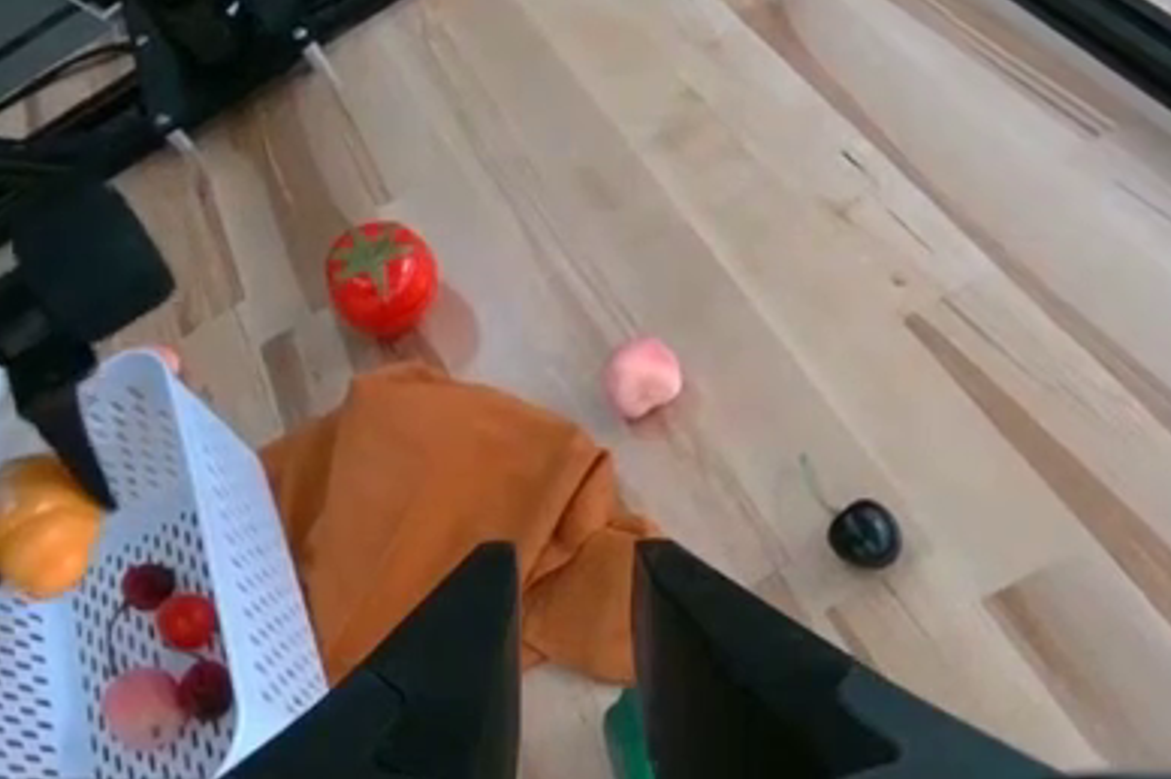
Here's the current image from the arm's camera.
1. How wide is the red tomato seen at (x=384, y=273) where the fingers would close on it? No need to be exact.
Roughly 5 centimetres
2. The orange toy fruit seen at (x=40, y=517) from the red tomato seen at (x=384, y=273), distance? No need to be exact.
Roughly 19 centimetres
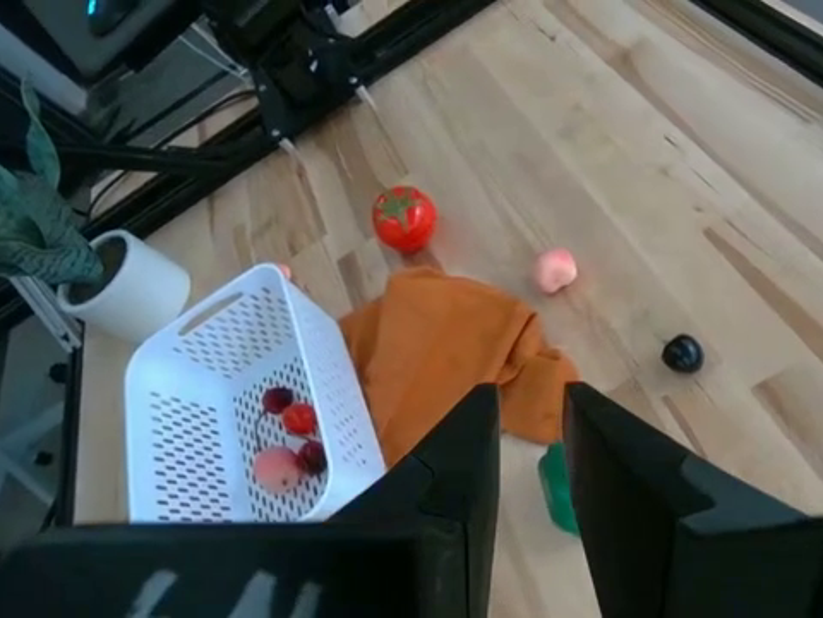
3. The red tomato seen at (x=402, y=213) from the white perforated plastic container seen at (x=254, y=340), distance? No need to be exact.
Roughly 16 centimetres
